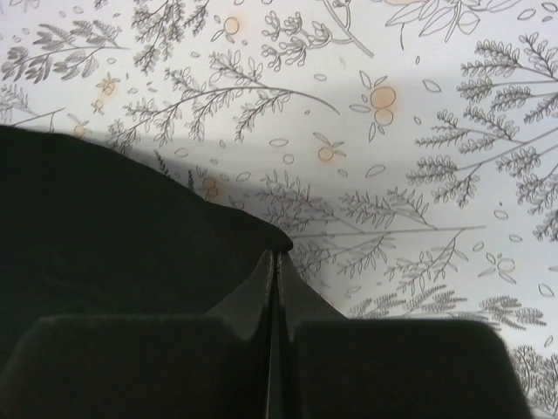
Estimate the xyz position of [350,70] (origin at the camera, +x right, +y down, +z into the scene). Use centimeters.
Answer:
(3.8, -7.6, 18.1)

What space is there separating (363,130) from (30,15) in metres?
0.232

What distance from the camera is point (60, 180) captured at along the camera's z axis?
10.10 inches

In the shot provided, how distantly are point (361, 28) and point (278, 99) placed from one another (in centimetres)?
5.6

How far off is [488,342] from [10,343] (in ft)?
1.322

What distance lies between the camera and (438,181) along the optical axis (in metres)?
0.183

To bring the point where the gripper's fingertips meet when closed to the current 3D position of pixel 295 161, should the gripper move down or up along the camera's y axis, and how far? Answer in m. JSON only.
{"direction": "up", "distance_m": 0.050}

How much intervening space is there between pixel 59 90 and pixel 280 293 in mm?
235

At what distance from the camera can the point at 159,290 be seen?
0.836 feet

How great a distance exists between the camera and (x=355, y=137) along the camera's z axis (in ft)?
0.622

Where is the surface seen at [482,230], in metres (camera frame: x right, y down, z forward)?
(0.110, 0.009, 0.184)

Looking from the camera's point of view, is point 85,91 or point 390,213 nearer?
point 390,213

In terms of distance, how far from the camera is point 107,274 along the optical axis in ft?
0.871

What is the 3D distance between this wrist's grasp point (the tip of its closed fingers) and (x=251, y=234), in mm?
76

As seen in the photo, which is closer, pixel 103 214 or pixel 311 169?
pixel 311 169

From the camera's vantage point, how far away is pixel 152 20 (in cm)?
20.4

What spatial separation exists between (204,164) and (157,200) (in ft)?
0.150

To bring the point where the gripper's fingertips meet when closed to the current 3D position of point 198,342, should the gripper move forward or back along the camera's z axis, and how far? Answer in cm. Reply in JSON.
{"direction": "back", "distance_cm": 11.7}

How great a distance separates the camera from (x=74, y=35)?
0.222 meters

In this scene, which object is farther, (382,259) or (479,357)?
(382,259)

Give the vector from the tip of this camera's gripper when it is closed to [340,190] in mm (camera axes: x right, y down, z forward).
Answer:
(37, -32, 51)

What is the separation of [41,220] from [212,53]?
0.195 meters

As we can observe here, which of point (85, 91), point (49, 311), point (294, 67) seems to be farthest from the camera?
point (49, 311)

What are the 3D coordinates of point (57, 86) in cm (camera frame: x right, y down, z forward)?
(-15.5, -8.8, 23.7)

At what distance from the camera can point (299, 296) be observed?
0.092m

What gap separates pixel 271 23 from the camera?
18.5 cm

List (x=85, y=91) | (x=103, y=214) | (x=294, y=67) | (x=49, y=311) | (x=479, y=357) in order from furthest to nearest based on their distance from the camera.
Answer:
1. (x=49, y=311)
2. (x=103, y=214)
3. (x=85, y=91)
4. (x=294, y=67)
5. (x=479, y=357)
